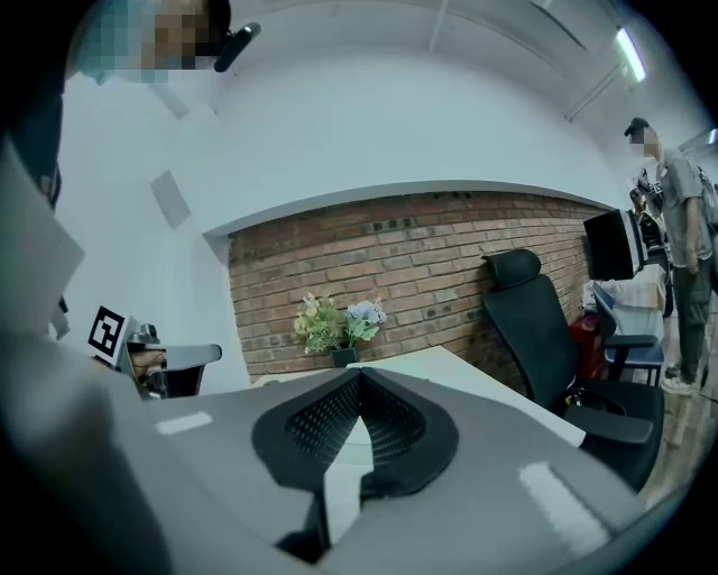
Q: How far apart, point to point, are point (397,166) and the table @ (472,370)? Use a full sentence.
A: Going straight from point (397,166) to the table @ (472,370) covers 75.3 cm.
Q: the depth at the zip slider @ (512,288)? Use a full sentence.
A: I can't tell, because I don't see any zip slider.
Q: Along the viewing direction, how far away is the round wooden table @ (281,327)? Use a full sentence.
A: I'd need a view that shows the round wooden table, and this one doesn't.
